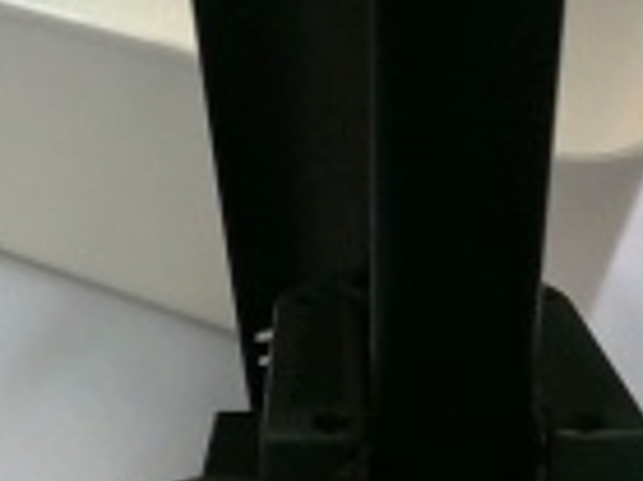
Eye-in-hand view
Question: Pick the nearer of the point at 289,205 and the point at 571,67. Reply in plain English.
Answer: The point at 289,205 is nearer.

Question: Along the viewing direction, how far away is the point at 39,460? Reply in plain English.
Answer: It's roughly 25.4 centimeters from the lens.

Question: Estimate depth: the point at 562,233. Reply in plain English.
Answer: I'd estimate 21.1 centimeters.

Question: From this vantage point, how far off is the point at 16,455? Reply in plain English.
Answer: 25.5 centimeters from the camera.

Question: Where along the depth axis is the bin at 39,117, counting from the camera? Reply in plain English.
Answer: Around 25.7 centimeters.

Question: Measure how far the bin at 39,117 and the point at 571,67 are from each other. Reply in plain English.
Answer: It's about 14.4 centimeters.

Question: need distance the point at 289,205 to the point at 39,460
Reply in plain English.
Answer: Straight line: 14.9 centimeters.

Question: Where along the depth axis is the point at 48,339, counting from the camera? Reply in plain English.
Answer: Depth: 28.5 centimeters.

